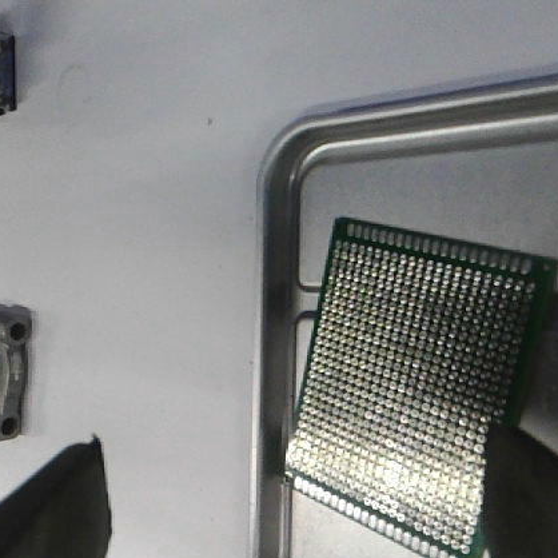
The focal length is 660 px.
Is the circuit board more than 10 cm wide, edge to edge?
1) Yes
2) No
2)

